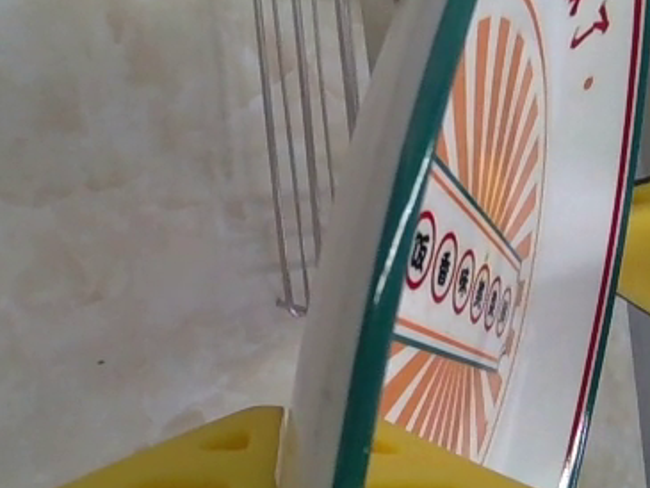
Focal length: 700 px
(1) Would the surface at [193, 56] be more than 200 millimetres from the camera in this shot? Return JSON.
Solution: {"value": true}
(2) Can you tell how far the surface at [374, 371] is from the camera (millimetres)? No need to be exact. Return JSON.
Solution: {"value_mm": 57}
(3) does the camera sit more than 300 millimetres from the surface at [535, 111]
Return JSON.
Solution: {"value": false}
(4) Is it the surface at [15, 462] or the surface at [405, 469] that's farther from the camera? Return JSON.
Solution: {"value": "surface at [15, 462]"}
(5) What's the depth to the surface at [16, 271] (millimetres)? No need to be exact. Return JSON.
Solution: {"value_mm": 252}
